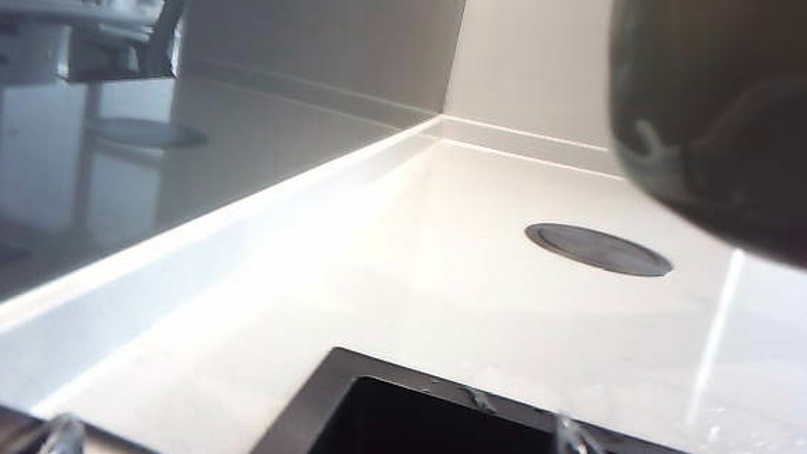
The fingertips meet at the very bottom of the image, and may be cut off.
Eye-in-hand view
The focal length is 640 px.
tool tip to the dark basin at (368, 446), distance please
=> 318 mm
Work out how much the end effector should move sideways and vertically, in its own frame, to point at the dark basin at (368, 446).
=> 3 mm right, 248 mm down
